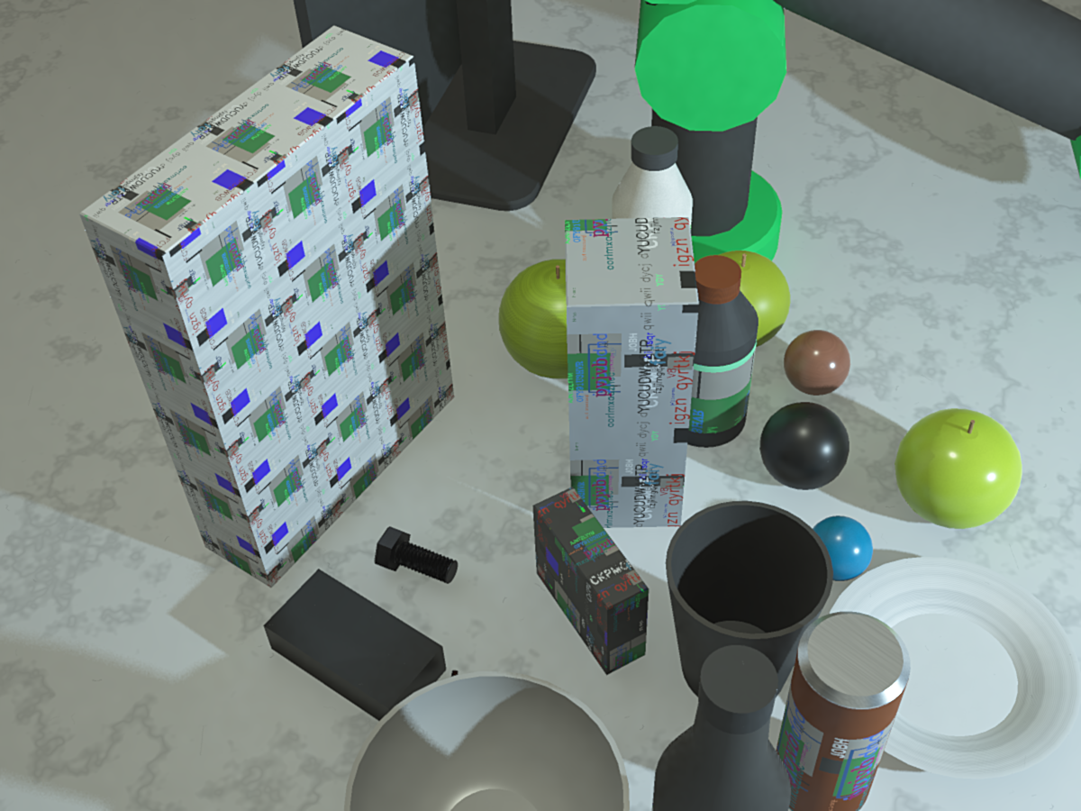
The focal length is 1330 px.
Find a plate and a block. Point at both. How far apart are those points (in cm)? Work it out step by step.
Plate: at (972, 667), depth: about 77.3 cm
Block: at (353, 645), depth: about 76.9 cm
Difference in the image plane: about 35.9 cm
Depth difference = 77.3 - 76.9 = 0.4 cm
Total distance = sqrt(difference in the image plane^2 + depth difference^2) = sqrt(35.9^2 + 0.4^2) = 35.9 cm
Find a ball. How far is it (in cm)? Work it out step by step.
Pixel: (816, 362)
Edges: (784, 362), (849, 362)
Span in the image = 849 - 784 = 65 px
True span: about 4.3 cm
Depth = focal length * true span / span in the image = 1330 * 4.3 / 65 = 88.0 cm
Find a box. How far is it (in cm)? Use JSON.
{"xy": [285, 296], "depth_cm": 71.4}
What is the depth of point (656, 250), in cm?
72.9
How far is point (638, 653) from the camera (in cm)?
78.2
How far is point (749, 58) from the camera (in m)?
0.845
